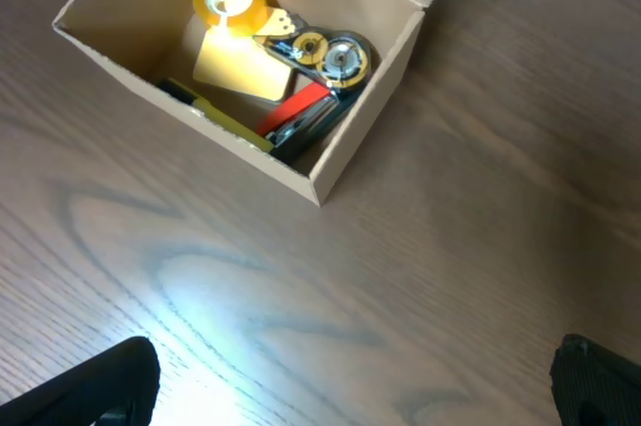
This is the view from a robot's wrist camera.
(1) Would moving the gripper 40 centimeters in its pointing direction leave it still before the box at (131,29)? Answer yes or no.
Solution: No
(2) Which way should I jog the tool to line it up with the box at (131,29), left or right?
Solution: Left, I think.
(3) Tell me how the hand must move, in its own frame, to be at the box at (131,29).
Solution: The gripper should go 16.2 centimeters left, 7.4 centimeters up and 25.5 centimeters forward.
